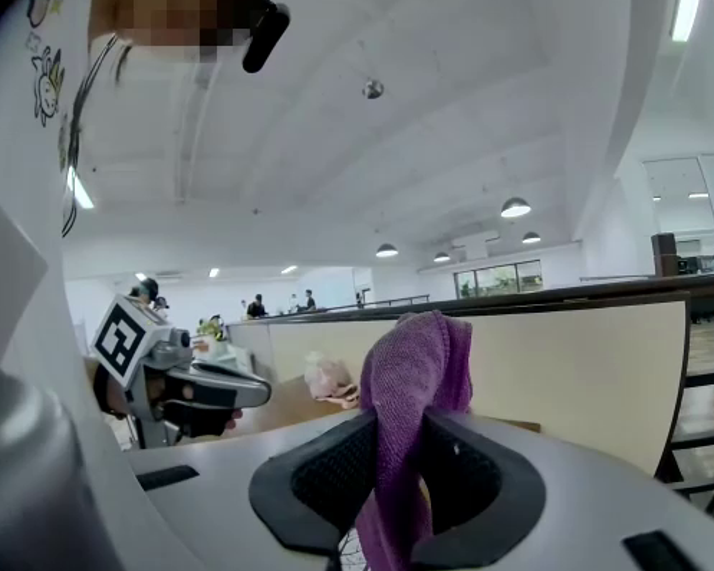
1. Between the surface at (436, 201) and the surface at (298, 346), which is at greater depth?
the surface at (436, 201)
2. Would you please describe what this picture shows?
A wide-angle view of a bright indoor room shows a gripper in the foreground, another device with a black-and-white square marker on the left, a pale partition behind them, and people in the distance under ceiling lights.
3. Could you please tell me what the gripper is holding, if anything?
The gripper is holding a purple cloth between its black jaws.
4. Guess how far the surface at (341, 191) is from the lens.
approximately 436 cm
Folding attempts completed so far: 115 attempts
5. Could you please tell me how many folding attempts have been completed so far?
So far, 115 folding attempts have been completed.
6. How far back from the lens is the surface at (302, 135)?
approximately 304 cm
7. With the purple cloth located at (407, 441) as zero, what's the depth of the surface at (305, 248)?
approximately 538 cm
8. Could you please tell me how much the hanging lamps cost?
Sorry, the photo can't show their price.
